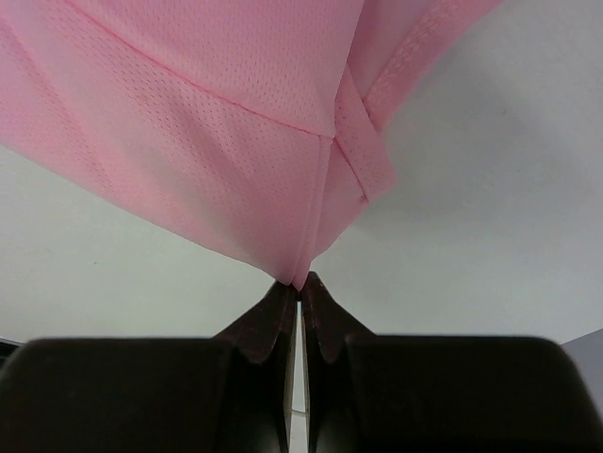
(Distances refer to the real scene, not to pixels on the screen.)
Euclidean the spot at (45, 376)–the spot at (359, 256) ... 17.4 cm.
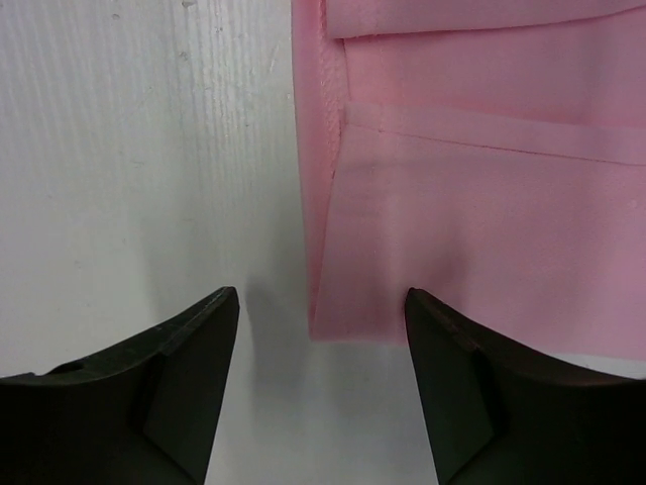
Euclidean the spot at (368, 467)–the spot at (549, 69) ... 17.9 cm.
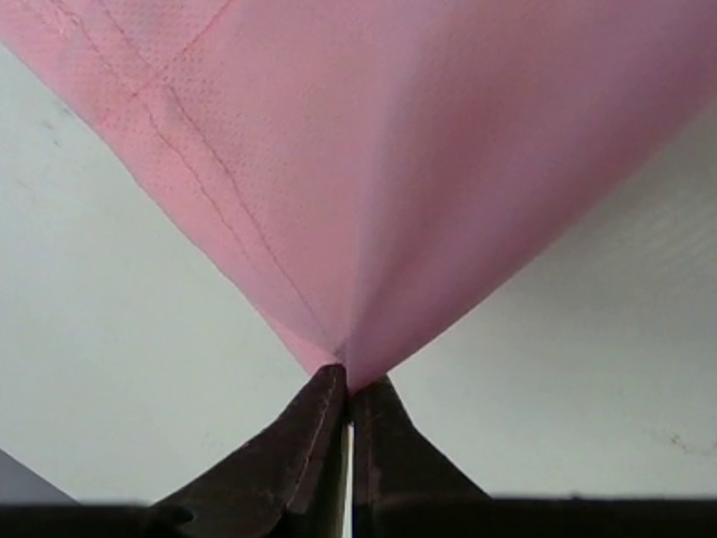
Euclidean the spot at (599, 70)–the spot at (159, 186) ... 11.6 cm.
